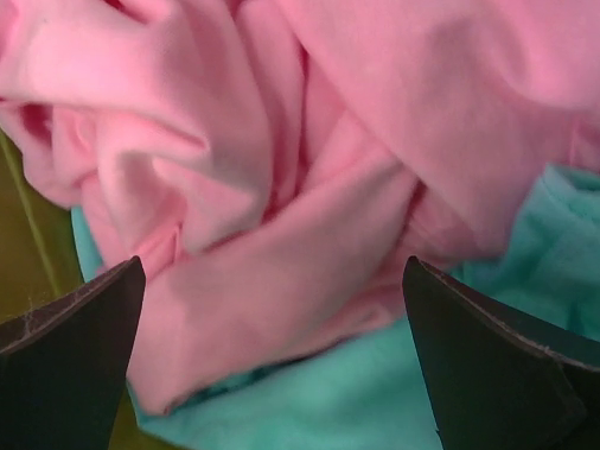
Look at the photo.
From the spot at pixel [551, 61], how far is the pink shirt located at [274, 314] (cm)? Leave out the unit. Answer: 11
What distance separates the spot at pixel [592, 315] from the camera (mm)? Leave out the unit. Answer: 125
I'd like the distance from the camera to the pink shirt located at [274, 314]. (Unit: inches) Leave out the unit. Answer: 6
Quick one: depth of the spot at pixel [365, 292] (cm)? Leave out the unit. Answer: 16
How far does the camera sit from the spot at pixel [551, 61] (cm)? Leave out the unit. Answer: 12
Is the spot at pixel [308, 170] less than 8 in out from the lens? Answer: yes
